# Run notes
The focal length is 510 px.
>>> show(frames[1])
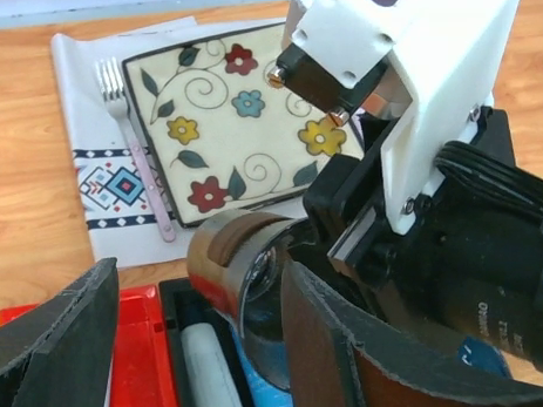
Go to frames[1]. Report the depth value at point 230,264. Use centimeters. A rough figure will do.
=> 25
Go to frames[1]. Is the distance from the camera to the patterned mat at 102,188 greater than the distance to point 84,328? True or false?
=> true
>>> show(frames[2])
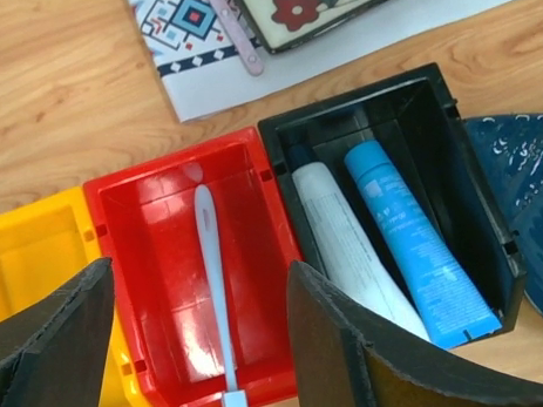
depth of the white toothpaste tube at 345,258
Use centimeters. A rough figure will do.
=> 35
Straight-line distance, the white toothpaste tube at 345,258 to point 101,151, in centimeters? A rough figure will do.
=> 21
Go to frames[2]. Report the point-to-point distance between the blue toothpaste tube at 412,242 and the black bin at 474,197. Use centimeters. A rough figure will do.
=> 5
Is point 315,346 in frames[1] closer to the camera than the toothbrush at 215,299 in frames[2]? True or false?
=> true
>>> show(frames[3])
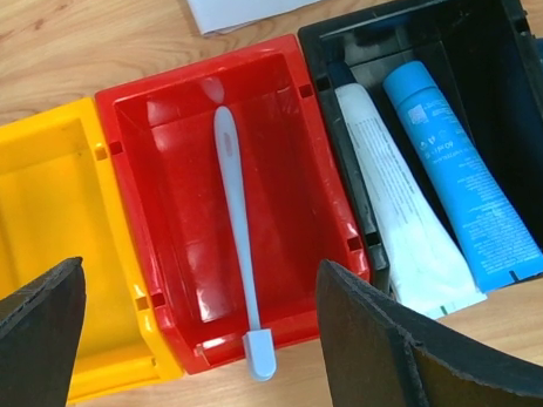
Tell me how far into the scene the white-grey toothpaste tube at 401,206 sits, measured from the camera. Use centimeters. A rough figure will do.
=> 31
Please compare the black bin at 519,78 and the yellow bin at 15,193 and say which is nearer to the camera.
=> black bin
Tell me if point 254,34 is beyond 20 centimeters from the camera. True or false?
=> true
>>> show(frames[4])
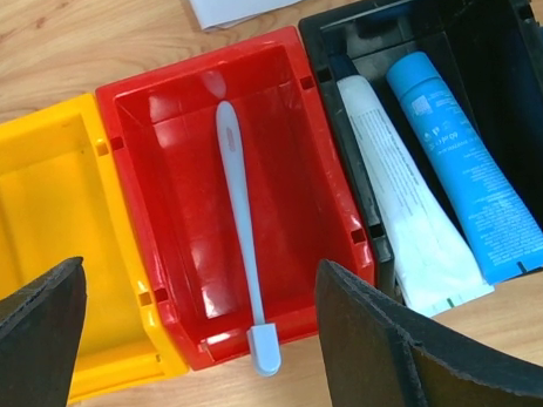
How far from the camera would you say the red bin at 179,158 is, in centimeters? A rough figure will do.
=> 35
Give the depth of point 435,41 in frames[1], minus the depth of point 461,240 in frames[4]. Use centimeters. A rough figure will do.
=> -19
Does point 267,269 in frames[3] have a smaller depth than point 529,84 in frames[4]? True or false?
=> false
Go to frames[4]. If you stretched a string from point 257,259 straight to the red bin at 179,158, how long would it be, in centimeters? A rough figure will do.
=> 9
